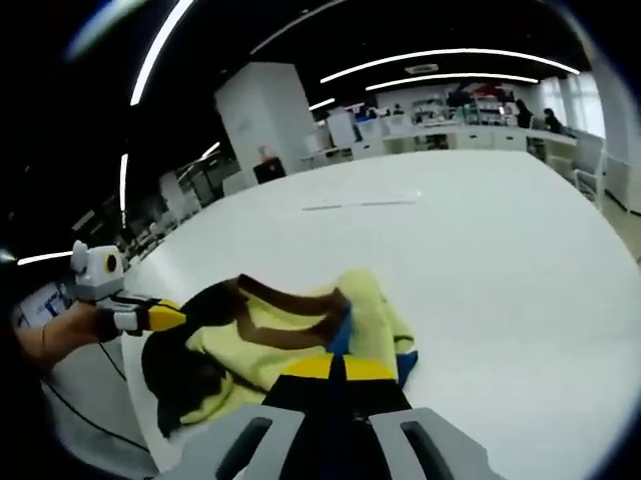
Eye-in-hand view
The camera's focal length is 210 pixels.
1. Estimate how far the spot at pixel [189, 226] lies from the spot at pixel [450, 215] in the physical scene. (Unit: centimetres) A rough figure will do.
140 centimetres
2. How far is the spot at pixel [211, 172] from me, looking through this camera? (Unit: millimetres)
4623 millimetres
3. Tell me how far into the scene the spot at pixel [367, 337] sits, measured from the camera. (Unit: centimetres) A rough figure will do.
14 centimetres
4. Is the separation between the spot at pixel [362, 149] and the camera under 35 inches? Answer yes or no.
no
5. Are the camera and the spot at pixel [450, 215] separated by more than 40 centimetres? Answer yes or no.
no
